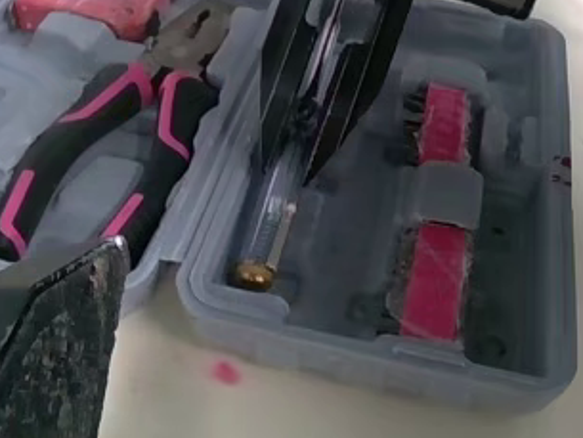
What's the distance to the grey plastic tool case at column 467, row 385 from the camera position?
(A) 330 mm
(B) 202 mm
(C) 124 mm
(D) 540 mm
B
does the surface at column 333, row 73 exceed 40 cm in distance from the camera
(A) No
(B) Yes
A
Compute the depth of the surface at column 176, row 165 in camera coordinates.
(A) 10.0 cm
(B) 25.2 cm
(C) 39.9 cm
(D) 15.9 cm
B
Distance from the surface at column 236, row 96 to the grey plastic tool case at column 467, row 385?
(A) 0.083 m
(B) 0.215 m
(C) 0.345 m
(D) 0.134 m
D
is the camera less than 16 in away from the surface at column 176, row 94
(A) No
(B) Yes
B
